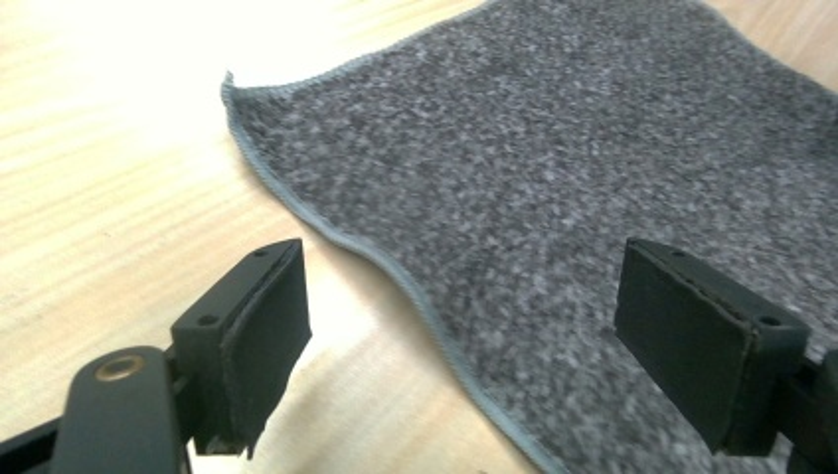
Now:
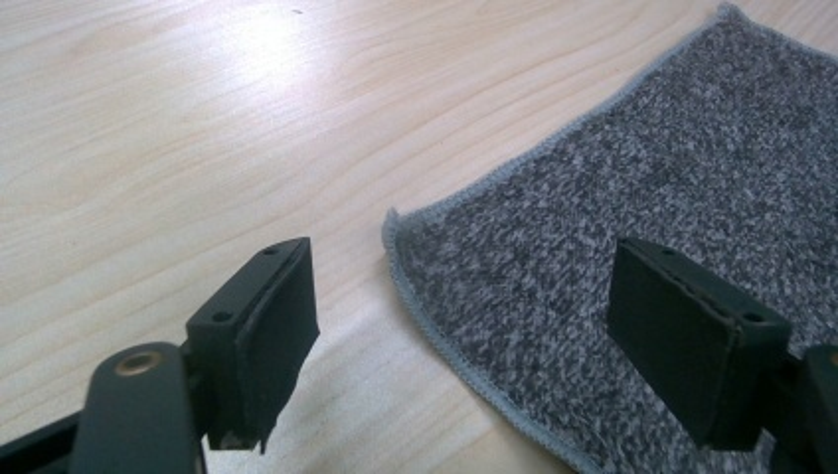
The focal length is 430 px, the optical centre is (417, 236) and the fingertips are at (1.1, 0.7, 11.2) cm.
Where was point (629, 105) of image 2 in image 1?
[481, 17]
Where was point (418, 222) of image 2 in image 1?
[262, 93]
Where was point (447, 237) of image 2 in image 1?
[293, 109]
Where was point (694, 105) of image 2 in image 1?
[542, 20]
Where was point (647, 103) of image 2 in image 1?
[498, 16]
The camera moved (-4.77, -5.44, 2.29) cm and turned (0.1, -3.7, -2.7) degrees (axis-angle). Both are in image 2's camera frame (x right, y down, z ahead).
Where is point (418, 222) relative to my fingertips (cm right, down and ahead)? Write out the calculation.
Same point in image 1: (262, 93)
Lens distortion: small
With the camera's turn undone = (262, 93) rotated by (-0.1, 3.7, 2.7) degrees = (299, 90)
Parallax in y = 90 - 222 = -132 px
Pixels from centre = 90 - 236 = -146 px
Depth = (focal length * move down - pixels from centre * move ahead) / parallax = (430 * (-5.44) - (-146) * 2.29) / (-132) = (-2339.2 - (-334.34)) / (-132) = -2004.86 / (-132) = 15.2 cm
Right of the camera = (x - centre x) * depth / focal length = (418 - 417) * 15.2 / 430 = 0.0 cm
Down from the camera = (y - centre y) * depth / focal length = (222 - 236) * 15.2 / 430 = -0.5 cm
From the fingertips = (right, down, depth) - fingertips = (0.0, -0.5, 15.2) - (1.1, 0.7, 11.2) = (-1.1, -1.2, 4.0) cm
Would the fingertips close on that exact spot? no
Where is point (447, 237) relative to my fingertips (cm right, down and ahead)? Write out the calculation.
Same point in image 1: (293, 109)
Lens distortion: small
With the camera's turn undone = (293, 109) rotated by (-0.1, 3.7, 2.7) degrees = (329, 107)
Parallax in y = 107 - 237 = -130 px
Pixels from centre = 107 - 236 = -129 px
Depth = (focal length * move down - pixels from centre * move ahead) / parallax = (430 * (-5.44) - (-129) * 2.29) / (-130) = (-2339.2 - (-295.41)) / (-130) = -2043.79 / (-130) = 15.7 cm
Right of the camera = (x - centre x) * depth / focal length = (447 - 417) * 15.7 / 430 = 1.1 cm
Down from the camera = (y - centre y) * depth / focal length = (237 - 236) * 15.7 / 430 = 0.0 cm
From the fingertips = (right, down, depth) - fingertips = (1.1, 0.0, 15.7) - (1.1, 0.7, 11.2) = (0.0, -0.7, 4.5) cm
Would the fingertips close on that exact spot? no
